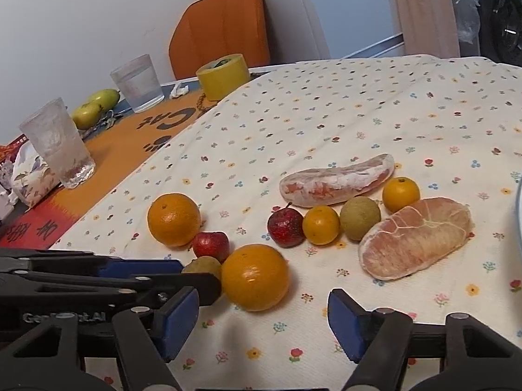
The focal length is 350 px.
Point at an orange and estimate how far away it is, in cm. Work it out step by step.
Pixel: (256, 272)
Endpoints: (221, 277), (289, 277)
Apparent span = 289 - 221 = 68 px
Real span ≈ 3.7 cm
Depth = focal length · real span / apparent span = 350 · 3.7 / 68 = 19.0 cm
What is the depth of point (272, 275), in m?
0.182
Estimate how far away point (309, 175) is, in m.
0.247
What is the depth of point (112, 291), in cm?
13.1
